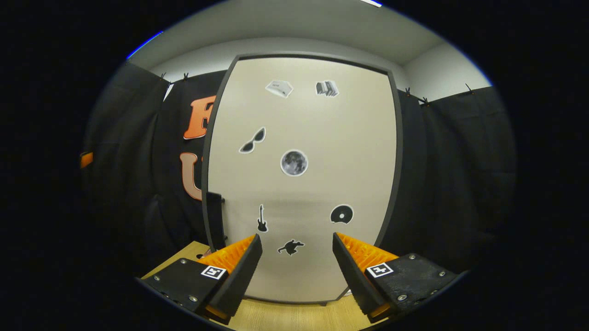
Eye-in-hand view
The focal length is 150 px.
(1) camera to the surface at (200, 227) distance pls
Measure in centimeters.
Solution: 92.7 cm.
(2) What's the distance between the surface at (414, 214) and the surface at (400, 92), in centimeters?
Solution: 109.7 cm.
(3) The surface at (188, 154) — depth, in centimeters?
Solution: 85.8 cm.
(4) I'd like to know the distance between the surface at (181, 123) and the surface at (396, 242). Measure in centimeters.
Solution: 196.0 cm.
